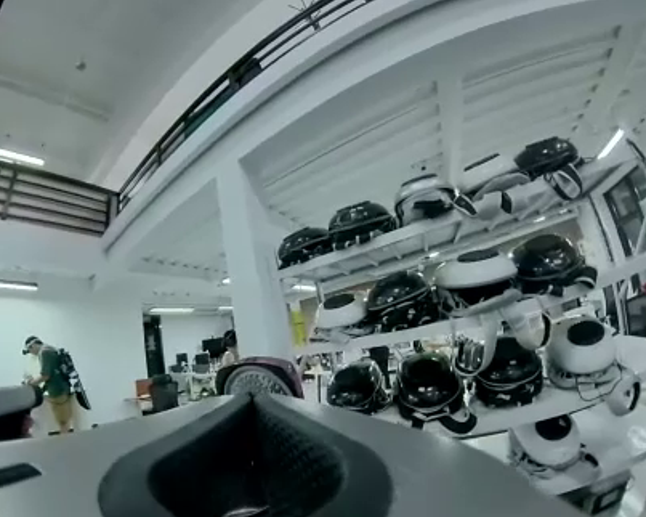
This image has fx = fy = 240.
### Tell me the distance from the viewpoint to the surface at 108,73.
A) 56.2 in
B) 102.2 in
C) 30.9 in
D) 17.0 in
B)

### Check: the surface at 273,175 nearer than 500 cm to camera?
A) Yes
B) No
A)

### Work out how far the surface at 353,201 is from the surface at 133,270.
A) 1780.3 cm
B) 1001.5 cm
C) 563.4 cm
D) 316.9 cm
D)

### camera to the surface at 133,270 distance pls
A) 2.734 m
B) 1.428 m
A)

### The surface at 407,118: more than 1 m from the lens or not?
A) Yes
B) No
A)

